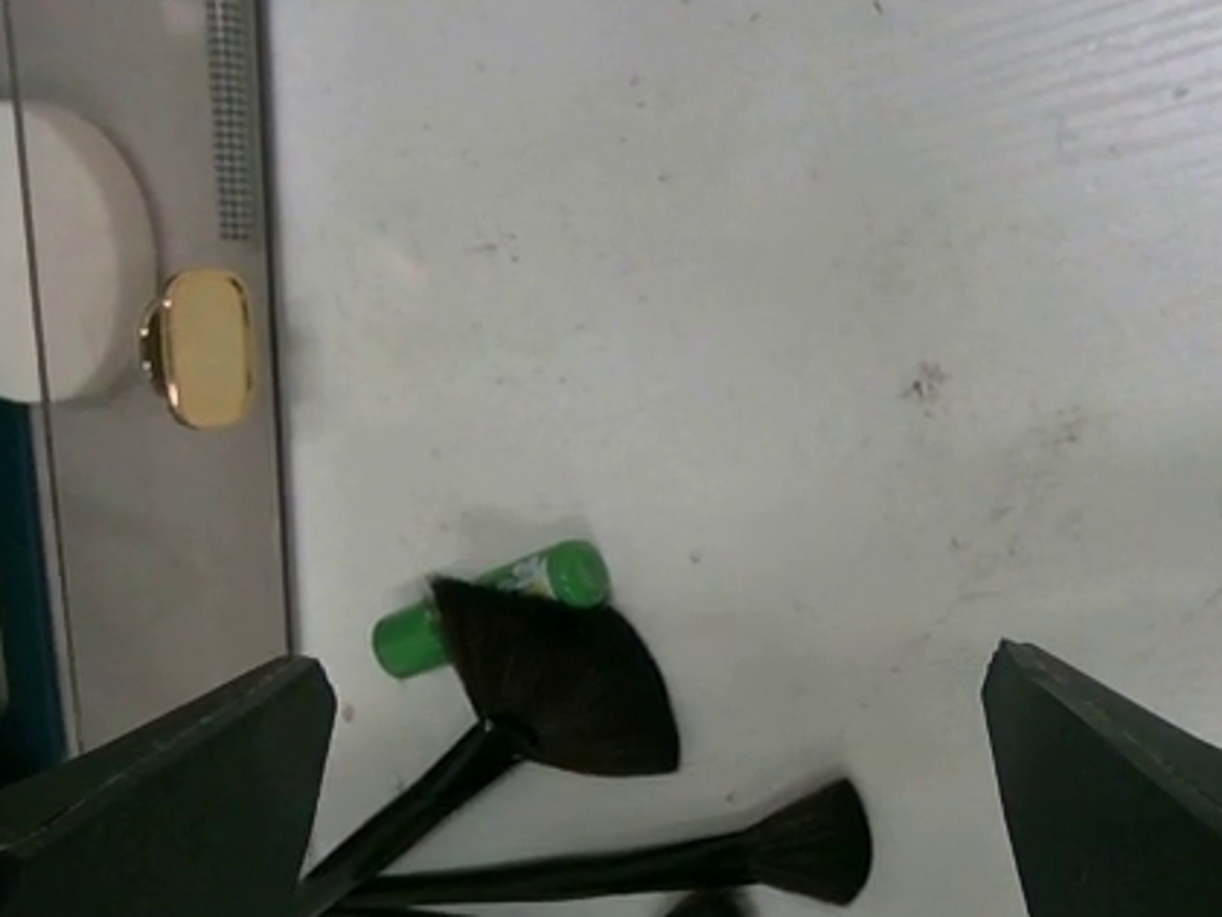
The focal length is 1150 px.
[request] right or left: where does the gold knob at (x=205, y=344) have to go to get to the green tube at (x=577, y=574)?
[reply] right
[request] Given that the gold knob at (x=205, y=344) won't move, must the brushes at (x=606, y=871) go left or right to reach it?
[reply] left
[request] Image-space vertical direction needed to move the brushes at (x=606, y=871) onto the gold knob at (x=205, y=344): up or down?
[reply] up
[request] Using the gold knob at (x=205, y=344) as the anchor, which vertical direction in the image is the green tube at (x=577, y=574)? Answer up or down.
[reply] down
[request] Is the gold knob at (x=205, y=344) too big across to fit between gripper fingers set to 40 mm? Yes or no?
[reply] no
